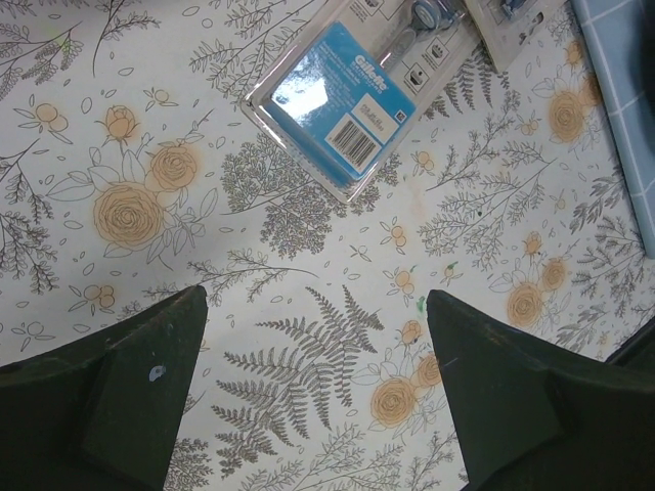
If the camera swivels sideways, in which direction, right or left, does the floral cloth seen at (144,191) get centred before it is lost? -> left
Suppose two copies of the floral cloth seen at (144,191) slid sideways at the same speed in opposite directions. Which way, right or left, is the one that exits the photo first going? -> left
